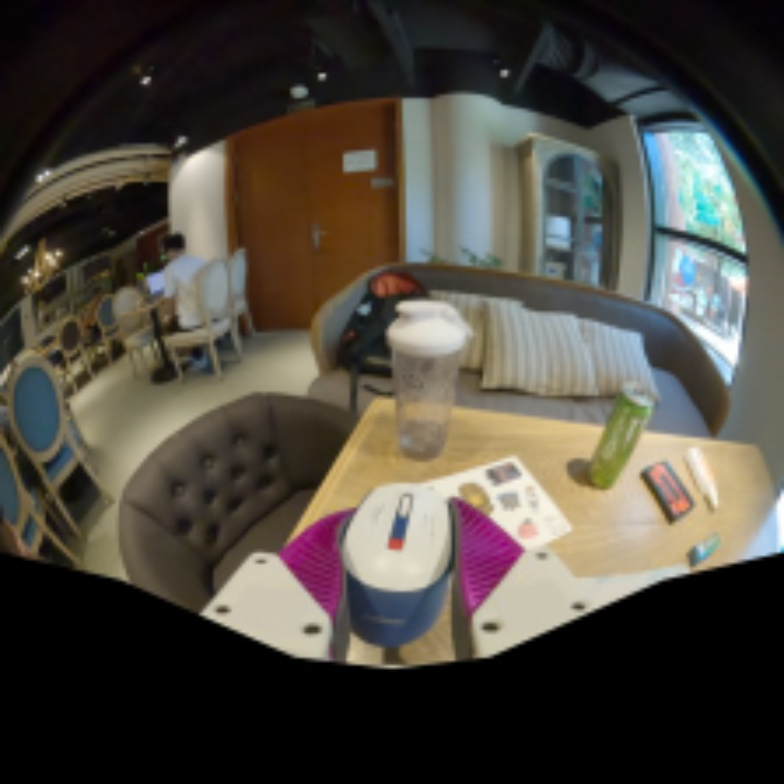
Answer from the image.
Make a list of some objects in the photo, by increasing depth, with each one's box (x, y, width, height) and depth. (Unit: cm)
1. green beverage can: [588, 382, 66, 108]; 29.5 cm
2. clear plastic shaker bottle: [385, 301, 87, 161]; 34.3 cm
3. white sticker sheet: [427, 455, 143, 95]; 38.1 cm
4. brown leather armchair: [119, 392, 238, 220]; 62.5 cm
5. striped pillow: [581, 318, 81, 81]; 100.7 cm
6. striped pillow: [483, 301, 115, 95]; 106.3 cm
7. black backpack: [336, 273, 91, 140]; 114.3 cm
8. striped pillow: [430, 290, 60, 81]; 130.1 cm
9. blue upholstered chair: [164, 259, 78, 123]; 209.5 cm
10. blue upholstered chair: [228, 248, 28, 88]; 256.6 cm

